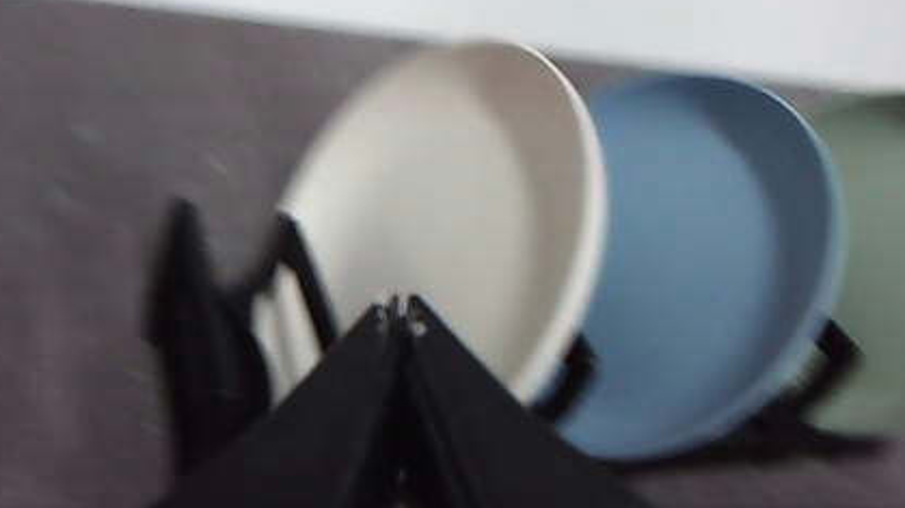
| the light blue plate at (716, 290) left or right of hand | Right |
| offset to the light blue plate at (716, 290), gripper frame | Right: 14.9 cm, then down: 16.1 cm, then forward: 29.3 cm |
